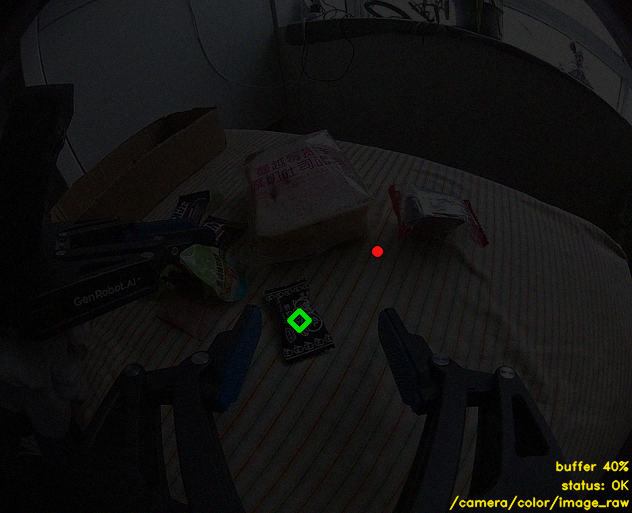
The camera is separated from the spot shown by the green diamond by 13.2 centimeters.
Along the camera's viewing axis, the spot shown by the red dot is 16.8 centimeters out.
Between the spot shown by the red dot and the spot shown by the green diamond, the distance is 7.4 centimeters.
